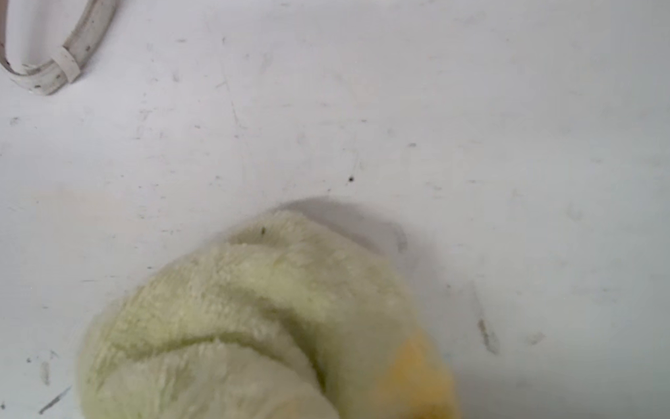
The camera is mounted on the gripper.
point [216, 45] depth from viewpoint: 0.152 m.
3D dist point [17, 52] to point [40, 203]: 0.063 m.
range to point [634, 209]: 0.125 m.
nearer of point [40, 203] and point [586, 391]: Point [586, 391].
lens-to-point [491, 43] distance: 0.144 m.
